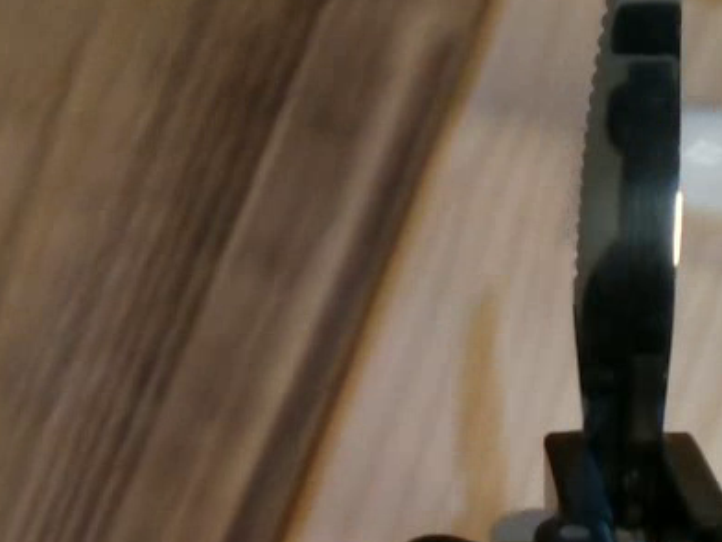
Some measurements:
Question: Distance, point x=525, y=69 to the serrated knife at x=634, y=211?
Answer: Roughly 13.8 in.

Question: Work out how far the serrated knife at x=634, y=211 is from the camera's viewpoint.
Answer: Roughly 6.0 in.

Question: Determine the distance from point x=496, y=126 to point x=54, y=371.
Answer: Roughly 8.5 in.

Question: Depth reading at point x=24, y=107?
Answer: Roughly 16.6 in.

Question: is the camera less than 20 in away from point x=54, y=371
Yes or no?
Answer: Yes.

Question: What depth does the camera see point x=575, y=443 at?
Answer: Roughly 6.8 in.

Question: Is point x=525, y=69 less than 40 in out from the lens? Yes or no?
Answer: Yes.

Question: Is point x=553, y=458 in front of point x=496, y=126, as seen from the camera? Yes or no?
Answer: Yes.

